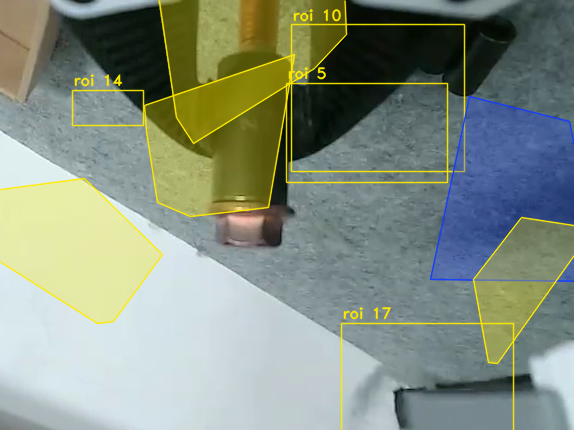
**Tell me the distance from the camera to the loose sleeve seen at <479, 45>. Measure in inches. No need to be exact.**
~8in

